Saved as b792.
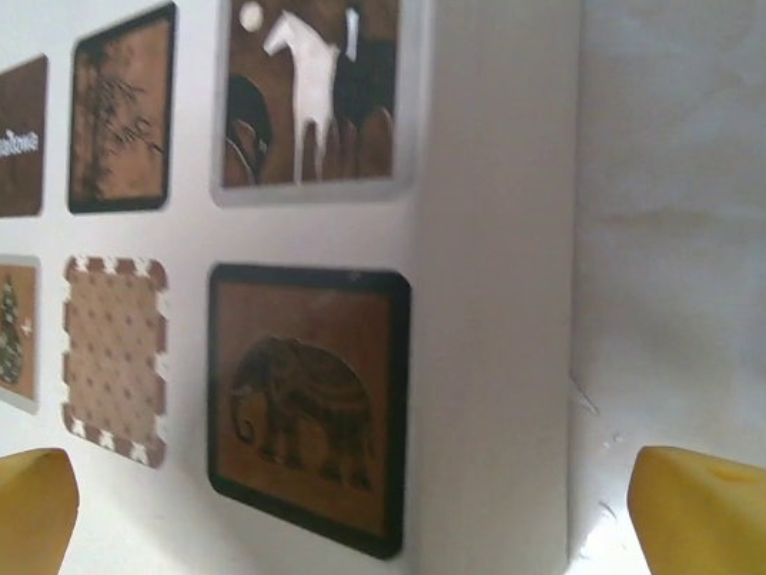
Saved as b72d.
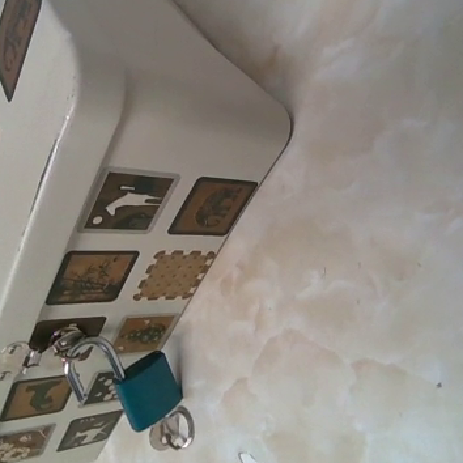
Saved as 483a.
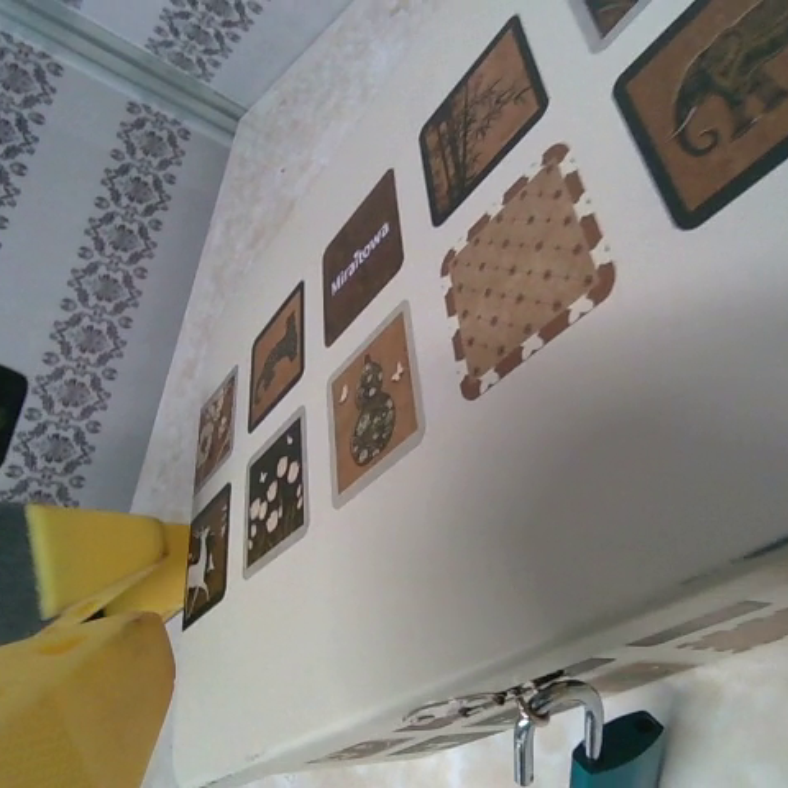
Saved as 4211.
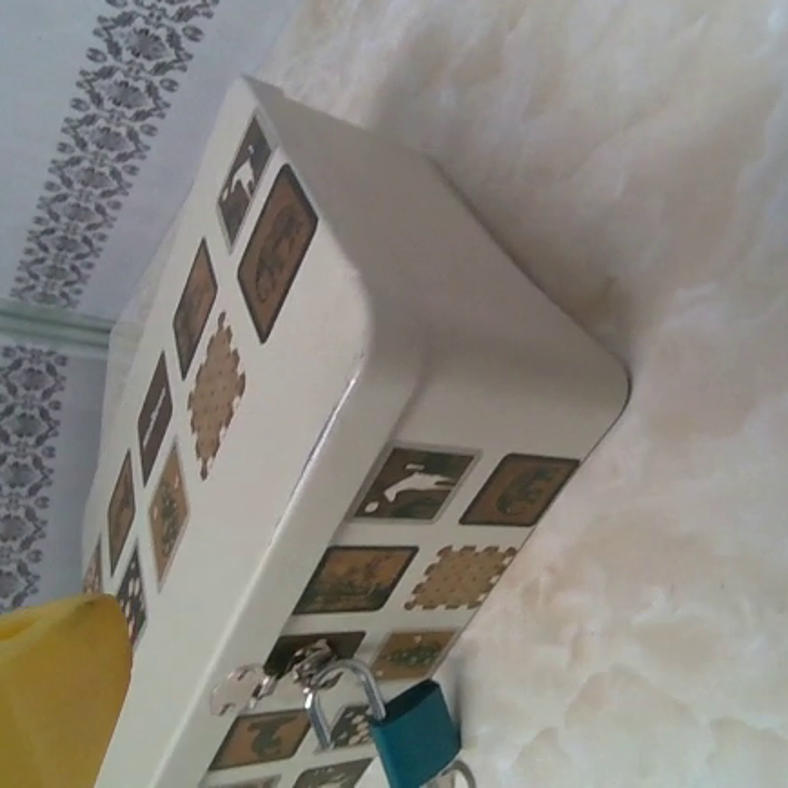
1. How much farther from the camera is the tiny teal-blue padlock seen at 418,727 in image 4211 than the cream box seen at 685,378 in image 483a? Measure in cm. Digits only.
13
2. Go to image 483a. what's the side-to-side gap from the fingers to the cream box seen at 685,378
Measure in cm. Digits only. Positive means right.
3
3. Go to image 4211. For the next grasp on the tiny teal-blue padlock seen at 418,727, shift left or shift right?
left
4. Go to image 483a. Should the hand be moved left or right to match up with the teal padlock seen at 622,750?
right
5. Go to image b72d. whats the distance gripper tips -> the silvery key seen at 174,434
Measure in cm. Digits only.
16
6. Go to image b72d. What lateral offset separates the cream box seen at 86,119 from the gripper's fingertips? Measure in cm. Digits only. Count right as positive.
-4
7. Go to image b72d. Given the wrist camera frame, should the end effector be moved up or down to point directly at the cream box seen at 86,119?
up
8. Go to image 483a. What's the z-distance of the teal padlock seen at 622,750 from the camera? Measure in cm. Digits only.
15
